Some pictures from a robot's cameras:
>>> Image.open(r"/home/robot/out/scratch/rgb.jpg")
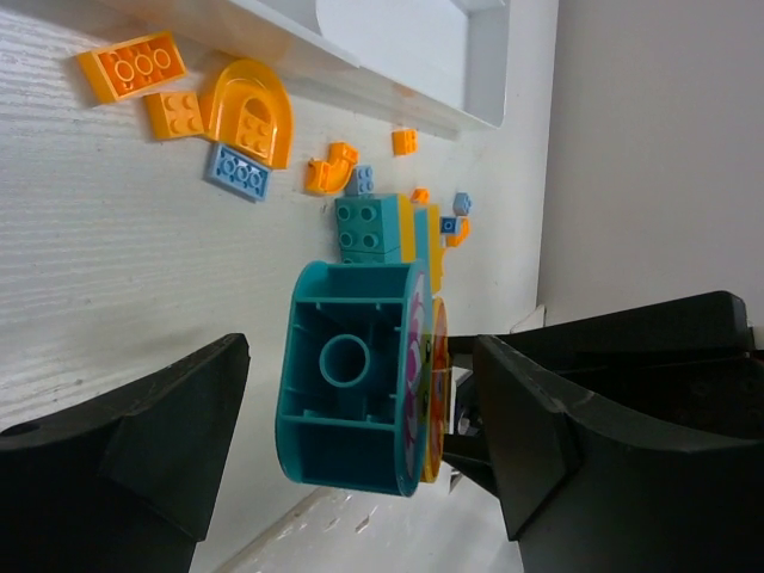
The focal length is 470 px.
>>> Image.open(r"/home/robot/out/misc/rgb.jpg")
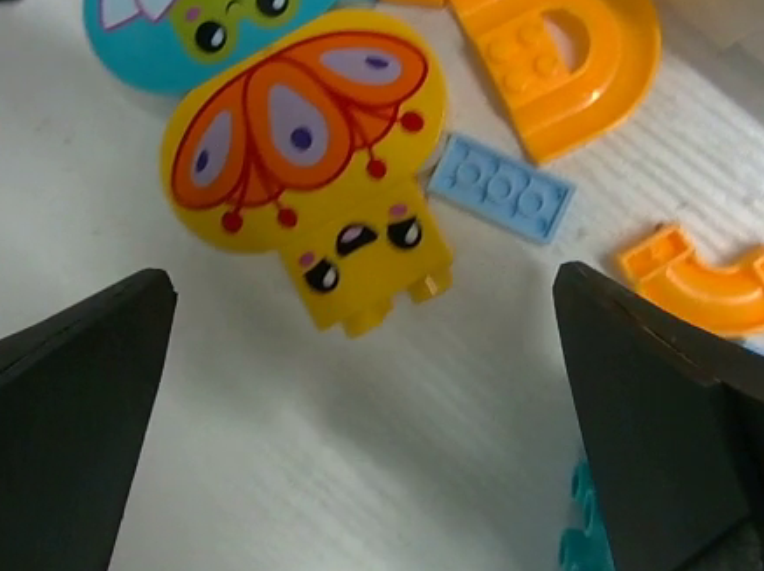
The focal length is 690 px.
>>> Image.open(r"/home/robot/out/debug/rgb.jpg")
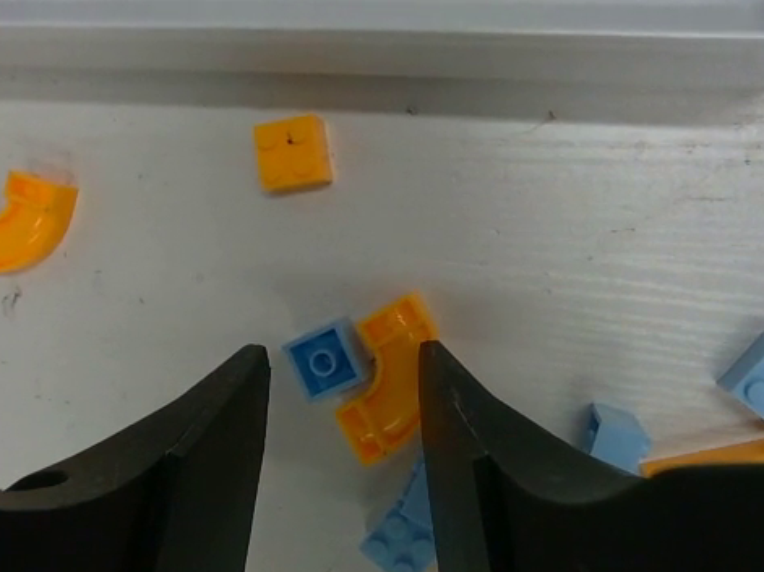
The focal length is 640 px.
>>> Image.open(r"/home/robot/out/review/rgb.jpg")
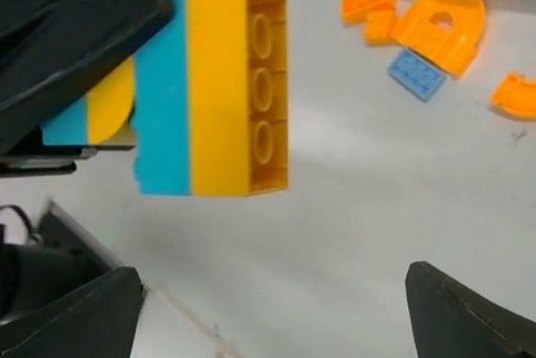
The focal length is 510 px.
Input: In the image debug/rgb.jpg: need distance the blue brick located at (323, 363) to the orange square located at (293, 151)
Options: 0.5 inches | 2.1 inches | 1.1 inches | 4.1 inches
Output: 2.1 inches
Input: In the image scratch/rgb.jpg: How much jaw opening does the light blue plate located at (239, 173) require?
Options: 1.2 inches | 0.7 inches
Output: 0.7 inches
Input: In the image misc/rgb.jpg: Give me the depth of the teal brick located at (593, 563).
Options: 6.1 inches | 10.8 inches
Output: 6.1 inches
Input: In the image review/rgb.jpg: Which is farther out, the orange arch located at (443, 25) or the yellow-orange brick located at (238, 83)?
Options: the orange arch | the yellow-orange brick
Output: the orange arch
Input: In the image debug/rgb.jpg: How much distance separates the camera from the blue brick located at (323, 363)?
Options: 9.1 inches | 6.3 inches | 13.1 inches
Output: 6.3 inches
